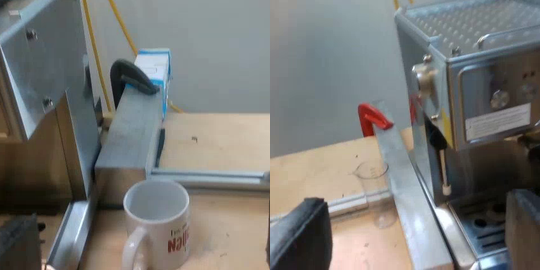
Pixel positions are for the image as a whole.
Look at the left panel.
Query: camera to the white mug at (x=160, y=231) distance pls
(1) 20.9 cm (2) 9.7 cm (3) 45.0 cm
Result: (3)
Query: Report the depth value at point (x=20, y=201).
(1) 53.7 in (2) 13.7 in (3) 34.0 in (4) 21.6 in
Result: (4)
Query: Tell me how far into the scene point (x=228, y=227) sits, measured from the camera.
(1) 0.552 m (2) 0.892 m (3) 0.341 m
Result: (1)
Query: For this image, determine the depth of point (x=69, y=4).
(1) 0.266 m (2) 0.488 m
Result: (2)
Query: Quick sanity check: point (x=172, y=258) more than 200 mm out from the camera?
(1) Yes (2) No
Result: (1)
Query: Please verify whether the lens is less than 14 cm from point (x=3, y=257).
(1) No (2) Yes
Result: (2)
